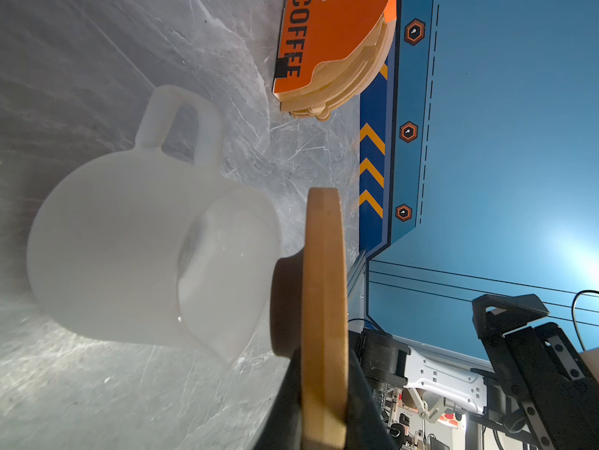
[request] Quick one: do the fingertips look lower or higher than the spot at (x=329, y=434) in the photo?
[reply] Higher.
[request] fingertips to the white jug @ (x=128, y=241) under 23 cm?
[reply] Yes.
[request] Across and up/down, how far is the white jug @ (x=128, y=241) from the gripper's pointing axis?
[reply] 8.0 cm left, then 3.3 cm up.
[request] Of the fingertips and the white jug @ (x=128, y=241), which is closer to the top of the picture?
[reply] The white jug @ (x=128, y=241).
